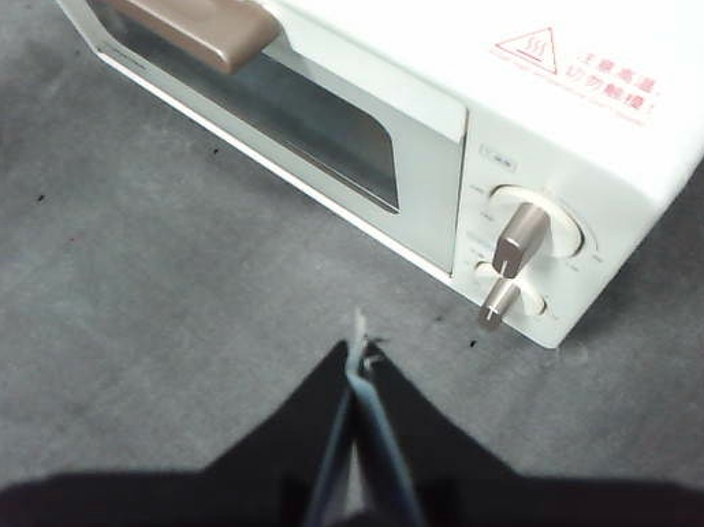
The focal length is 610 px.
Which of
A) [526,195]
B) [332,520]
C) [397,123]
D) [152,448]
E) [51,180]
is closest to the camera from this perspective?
[332,520]

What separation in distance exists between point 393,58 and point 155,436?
261 millimetres

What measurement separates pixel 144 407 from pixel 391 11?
0.879 ft

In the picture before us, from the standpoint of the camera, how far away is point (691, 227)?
37.0 centimetres

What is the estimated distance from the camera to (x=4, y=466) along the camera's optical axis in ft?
1.17

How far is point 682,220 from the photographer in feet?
1.22

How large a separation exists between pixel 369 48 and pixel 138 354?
253 millimetres

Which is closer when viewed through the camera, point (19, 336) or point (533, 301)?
point (533, 301)

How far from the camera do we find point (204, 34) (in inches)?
8.41

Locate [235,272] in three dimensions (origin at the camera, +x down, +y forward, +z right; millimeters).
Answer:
(5, 385, -72)

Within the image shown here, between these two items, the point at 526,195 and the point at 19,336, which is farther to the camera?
the point at 19,336

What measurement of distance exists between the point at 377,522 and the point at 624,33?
0.529 feet

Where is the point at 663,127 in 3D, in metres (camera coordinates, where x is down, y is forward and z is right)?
(-0.039, 0.173, 0.088)

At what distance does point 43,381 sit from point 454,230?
10.32 inches

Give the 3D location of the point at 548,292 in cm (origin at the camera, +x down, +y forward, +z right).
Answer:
(1.2, 26.0, 8.3)

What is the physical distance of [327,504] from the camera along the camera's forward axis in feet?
0.30

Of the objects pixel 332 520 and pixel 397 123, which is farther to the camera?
pixel 397 123

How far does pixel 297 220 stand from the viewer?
15.55 inches

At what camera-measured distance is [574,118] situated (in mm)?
177

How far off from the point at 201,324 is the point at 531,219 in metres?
0.23

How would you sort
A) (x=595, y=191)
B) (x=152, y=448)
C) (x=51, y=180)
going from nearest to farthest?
(x=595, y=191), (x=152, y=448), (x=51, y=180)

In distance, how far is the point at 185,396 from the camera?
361mm

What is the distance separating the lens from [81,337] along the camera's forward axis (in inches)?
14.91
